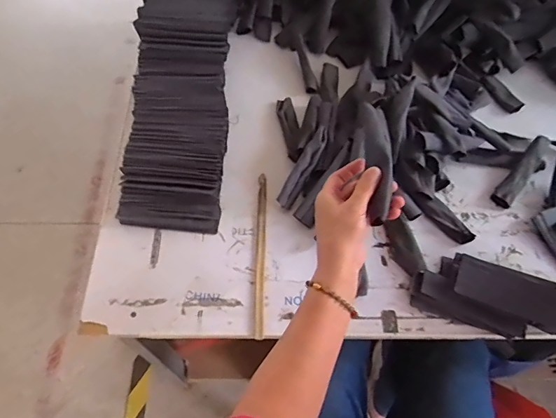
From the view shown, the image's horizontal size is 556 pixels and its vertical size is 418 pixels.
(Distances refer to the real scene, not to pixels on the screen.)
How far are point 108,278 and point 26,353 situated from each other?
37.23 inches

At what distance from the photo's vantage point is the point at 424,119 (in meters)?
0.722

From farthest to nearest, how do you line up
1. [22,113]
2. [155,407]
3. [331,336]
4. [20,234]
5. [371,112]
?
[22,113] → [20,234] → [155,407] → [371,112] → [331,336]

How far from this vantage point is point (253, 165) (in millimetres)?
738

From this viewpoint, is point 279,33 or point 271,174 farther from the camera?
point 279,33

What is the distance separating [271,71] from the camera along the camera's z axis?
839 mm

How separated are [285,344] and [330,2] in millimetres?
682

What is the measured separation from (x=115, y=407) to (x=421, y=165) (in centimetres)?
111.8

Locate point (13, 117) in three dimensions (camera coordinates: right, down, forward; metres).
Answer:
(-1.103, -0.381, 1.741)

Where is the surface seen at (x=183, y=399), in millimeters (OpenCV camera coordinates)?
(-278, 557, 1224)

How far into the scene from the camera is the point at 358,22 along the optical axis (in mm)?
851

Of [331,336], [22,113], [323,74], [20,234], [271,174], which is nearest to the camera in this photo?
[331,336]

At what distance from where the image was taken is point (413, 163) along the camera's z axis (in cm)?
66.9

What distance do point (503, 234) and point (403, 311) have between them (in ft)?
0.738

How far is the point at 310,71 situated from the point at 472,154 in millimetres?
339

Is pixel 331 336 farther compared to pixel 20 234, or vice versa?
pixel 20 234

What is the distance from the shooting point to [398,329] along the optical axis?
1.958 feet

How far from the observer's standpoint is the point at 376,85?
82.6cm

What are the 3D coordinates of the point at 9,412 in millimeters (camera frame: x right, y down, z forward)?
(-784, 592, 1219)

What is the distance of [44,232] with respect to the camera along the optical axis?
4.933 ft

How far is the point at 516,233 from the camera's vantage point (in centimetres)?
68.0

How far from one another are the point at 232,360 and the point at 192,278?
0.598 m

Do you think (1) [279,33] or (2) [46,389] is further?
(2) [46,389]
